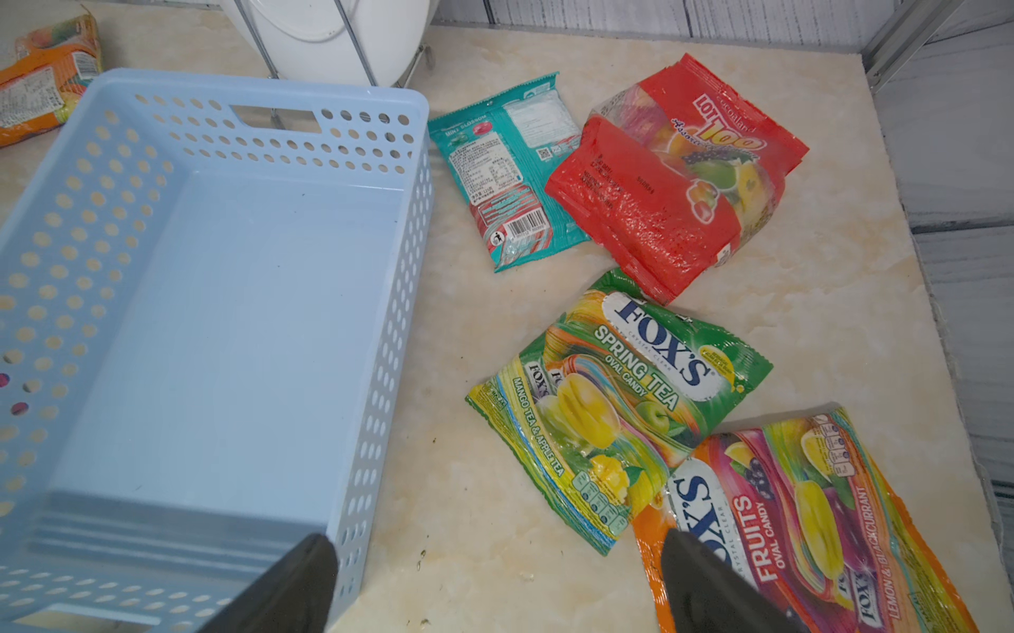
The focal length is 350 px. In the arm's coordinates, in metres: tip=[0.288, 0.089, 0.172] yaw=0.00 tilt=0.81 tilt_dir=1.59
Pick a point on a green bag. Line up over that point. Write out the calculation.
Green bag: pixel (620, 401)
Going straight down, the gripper lands at: (505, 501)
Error right in the picture ≈ 0.080 m
Error up in the picture ≈ 0.061 m
Picture right, in the arm's axes = (cos(yaw), sin(yaw)) = (cos(0.00), sin(0.00)) = (1.000, 0.000)
Picture up, in the arm's axes = (-sin(yaw), cos(yaw)) = (0.000, 1.000)
Move = error right · picture right + error up · picture up = 0.080 · (1.000, 0.000) + 0.061 · (0.000, 1.000) = (0.080, 0.061) m
Target = tip + move = (0.288, 0.089) + (0.080, 0.061) = (0.368, 0.150) m
Length of the move = √(0.080² + 0.061²) = 0.101 m
Lined up already (within 0.02 m)? 0.101 ≥ 0.02, so no
